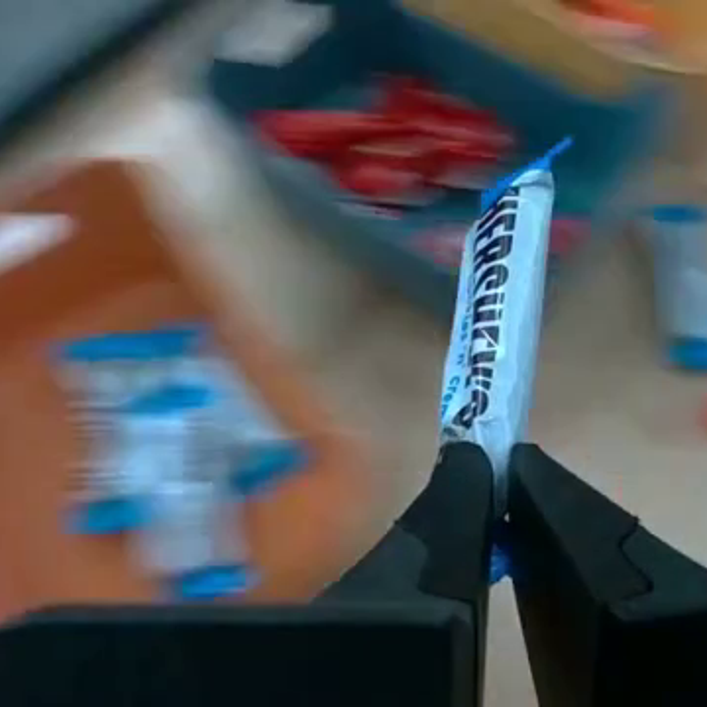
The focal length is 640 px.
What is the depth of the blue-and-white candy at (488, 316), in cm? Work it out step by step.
True span ≈ 1.5 cm
Edge pixels: (457, 311), (538, 324)
Apparent span = sqrt((538 - 457)^2 + (324 - 311)^2) = 82 px
Distance = focal length * true span / apparent span = 640 * 1.5 / 82 = 11.7 cm
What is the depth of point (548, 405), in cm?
30.1
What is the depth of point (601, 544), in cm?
6.9
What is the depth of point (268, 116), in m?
0.341
